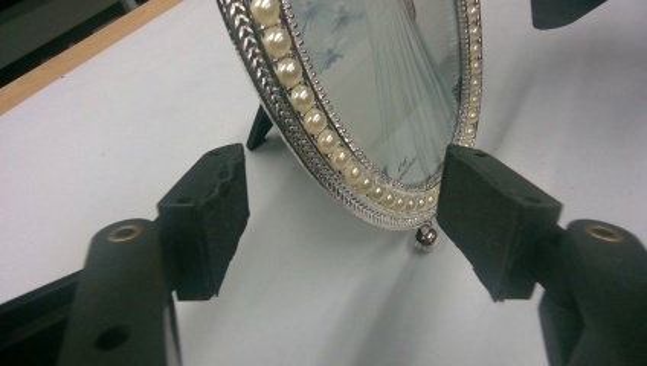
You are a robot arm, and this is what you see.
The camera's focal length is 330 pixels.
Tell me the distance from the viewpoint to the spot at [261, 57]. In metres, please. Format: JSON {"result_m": 0.077}
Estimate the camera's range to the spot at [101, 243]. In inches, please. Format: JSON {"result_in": 2.8}
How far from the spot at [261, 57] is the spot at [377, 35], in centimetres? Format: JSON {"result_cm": 4.5}
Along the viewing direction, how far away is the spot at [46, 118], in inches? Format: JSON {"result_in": 10.3}
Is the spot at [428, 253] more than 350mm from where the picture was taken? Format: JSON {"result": false}
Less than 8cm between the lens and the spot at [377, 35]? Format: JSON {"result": false}
